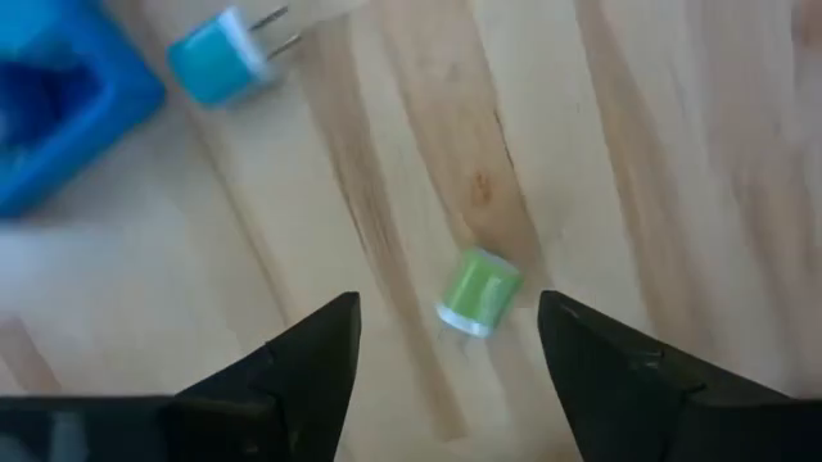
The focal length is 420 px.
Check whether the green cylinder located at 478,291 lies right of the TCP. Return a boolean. true
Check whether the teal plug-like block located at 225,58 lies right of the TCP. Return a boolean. false
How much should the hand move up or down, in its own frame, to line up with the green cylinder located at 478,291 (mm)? 39 mm down
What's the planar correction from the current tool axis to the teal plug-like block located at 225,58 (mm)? 89 mm left; 66 mm up
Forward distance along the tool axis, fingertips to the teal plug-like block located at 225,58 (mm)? about 90 mm
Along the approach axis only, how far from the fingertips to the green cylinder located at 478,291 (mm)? about 84 mm
